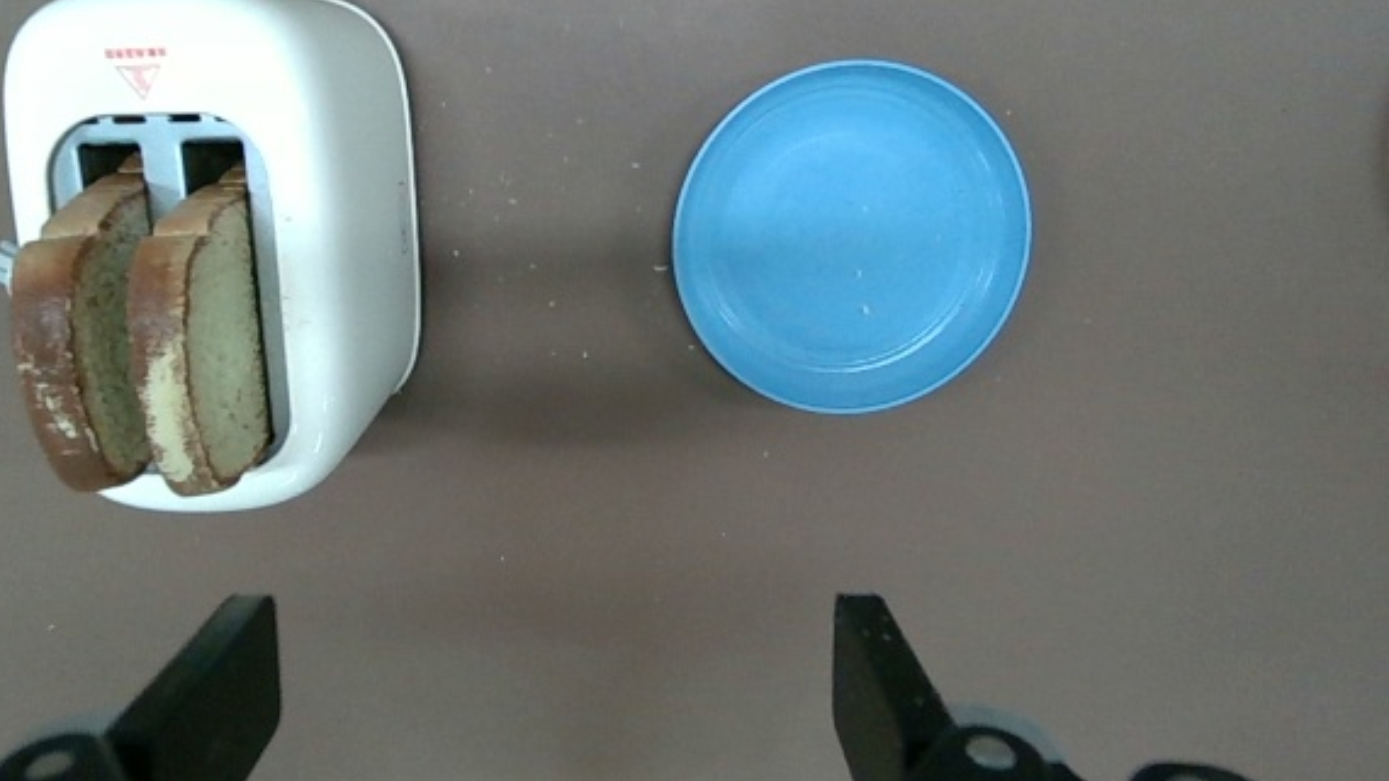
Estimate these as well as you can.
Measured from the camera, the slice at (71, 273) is 320 millimetres away.
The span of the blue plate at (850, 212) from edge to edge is 198 millimetres.
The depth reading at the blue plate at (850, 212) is 535 millimetres.
